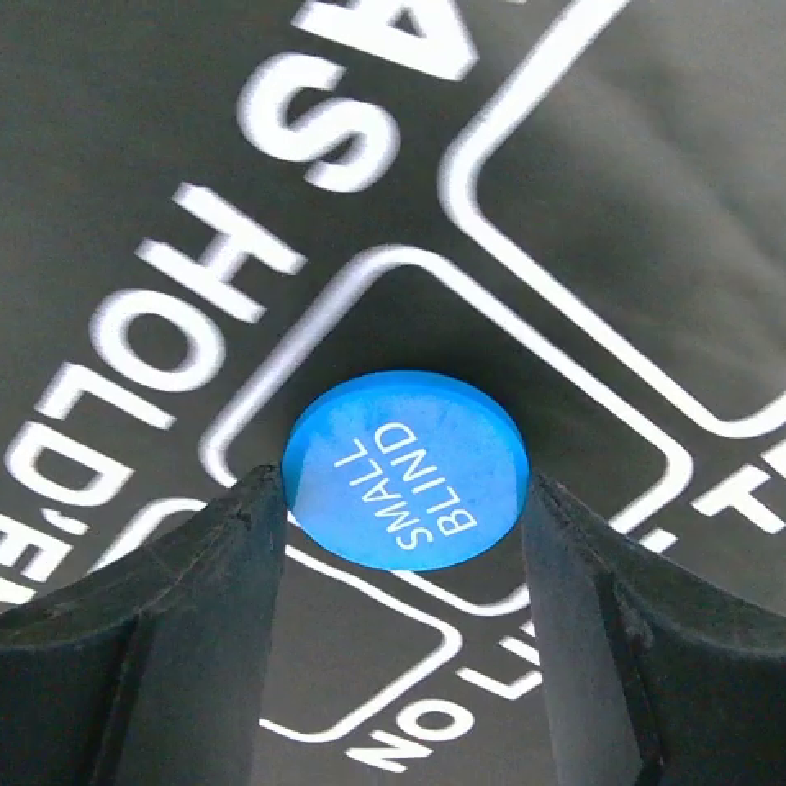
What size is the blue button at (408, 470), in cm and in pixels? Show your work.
Physical span ≈ 4.7 cm
Edges: (284, 470), (528, 470)
Span in the image = 528 − 284 = 244 px
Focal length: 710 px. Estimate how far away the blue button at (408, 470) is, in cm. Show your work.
Distance from the camera = focal length × physical span ÷ span in the image = 710 × 4.7 ÷ 244 = 13.7 cm
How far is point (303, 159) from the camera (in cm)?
11.1
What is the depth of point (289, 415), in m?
0.14
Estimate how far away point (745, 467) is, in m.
0.16
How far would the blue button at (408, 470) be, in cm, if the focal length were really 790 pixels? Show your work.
Distance from the camera = focal length × physical span ÷ span in the image = 790 × 4.7 ÷ 244 = 15.2 cm
